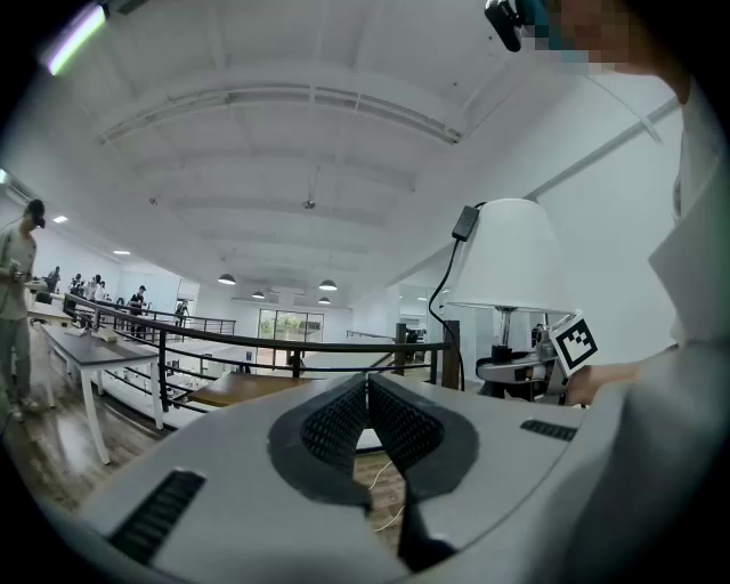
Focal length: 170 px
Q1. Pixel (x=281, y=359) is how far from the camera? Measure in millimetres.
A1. 7398 mm

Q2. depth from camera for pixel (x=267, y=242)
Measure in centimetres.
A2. 453.1 cm

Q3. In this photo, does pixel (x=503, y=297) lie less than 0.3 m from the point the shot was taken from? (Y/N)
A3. Y

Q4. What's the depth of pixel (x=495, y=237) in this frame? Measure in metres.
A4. 0.194 m

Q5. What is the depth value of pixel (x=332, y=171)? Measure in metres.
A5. 2.504 m

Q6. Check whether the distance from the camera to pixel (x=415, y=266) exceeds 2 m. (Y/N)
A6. Y

